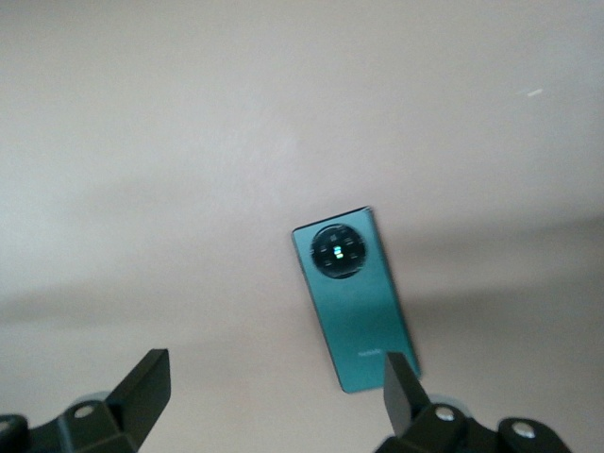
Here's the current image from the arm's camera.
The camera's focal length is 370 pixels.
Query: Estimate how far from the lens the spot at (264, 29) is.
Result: 31.1cm
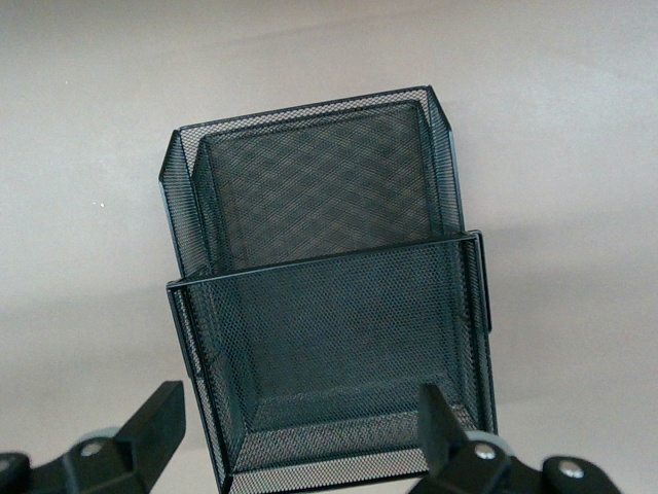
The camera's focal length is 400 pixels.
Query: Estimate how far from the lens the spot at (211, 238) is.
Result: 42.1cm
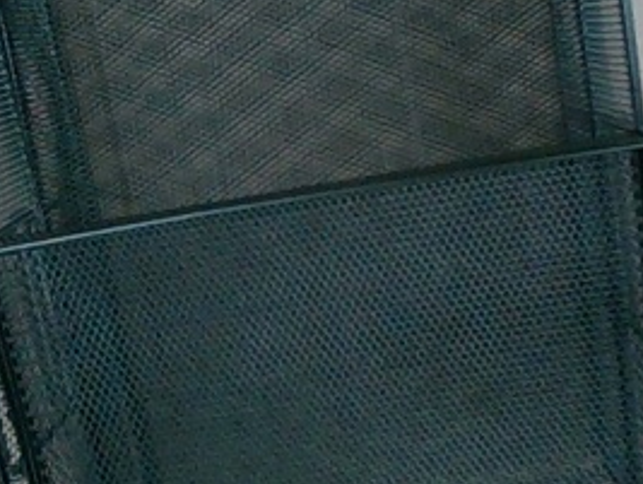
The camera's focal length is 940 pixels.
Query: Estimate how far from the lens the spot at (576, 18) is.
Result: 38.8cm
